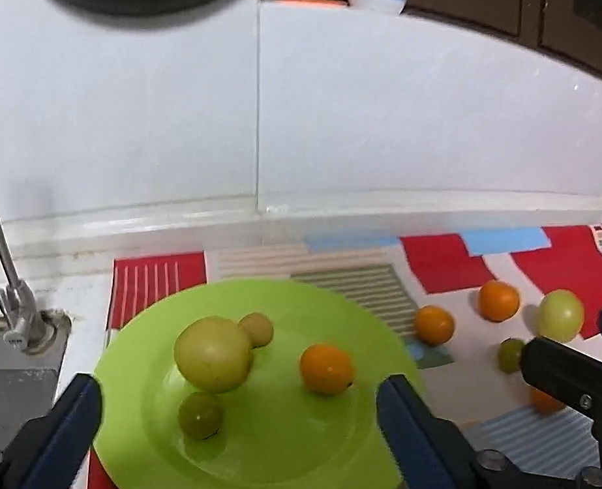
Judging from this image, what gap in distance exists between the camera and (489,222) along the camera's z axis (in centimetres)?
47.2

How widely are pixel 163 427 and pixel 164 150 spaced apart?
239mm

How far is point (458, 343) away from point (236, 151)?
262 mm

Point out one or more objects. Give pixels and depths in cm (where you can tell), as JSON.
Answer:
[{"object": "orange", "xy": [326, 368], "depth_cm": 24.8}, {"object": "white wall", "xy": [310, 122], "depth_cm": 36.9}, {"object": "large yellow-green fruit", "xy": [213, 355], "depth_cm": 23.3}, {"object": "small tan fruit", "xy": [257, 329]}, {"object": "small green fruit", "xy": [200, 414], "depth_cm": 21.0}]

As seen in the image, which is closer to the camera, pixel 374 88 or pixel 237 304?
pixel 237 304

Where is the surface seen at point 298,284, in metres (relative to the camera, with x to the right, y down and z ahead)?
(-0.002, 0.034, 0.337)

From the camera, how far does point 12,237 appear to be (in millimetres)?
324

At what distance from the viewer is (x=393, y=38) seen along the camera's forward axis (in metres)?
0.344

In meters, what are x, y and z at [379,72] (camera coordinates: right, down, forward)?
(0.081, -0.166, 0.359)

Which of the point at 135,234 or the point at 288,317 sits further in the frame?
the point at 135,234

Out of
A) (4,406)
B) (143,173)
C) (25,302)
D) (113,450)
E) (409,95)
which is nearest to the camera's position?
(113,450)

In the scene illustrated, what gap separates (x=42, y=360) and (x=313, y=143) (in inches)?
12.53

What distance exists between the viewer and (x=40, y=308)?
311mm

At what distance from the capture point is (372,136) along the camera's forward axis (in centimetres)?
39.4

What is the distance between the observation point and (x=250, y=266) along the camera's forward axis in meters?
0.373

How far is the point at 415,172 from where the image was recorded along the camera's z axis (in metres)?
0.430

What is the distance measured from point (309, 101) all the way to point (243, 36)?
0.086 m

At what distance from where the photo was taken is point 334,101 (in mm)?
364
